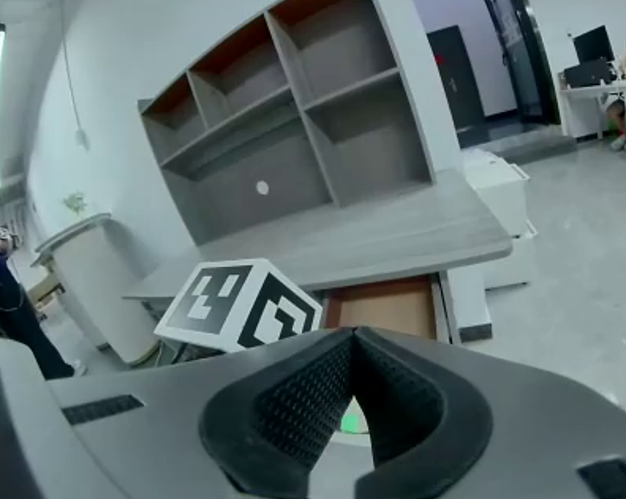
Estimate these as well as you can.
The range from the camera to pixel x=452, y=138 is 51.6cm.
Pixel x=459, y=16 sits 203.3cm from the camera.
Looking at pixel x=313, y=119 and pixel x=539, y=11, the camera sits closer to pixel x=313, y=119.
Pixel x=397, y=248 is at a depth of 31.7cm.
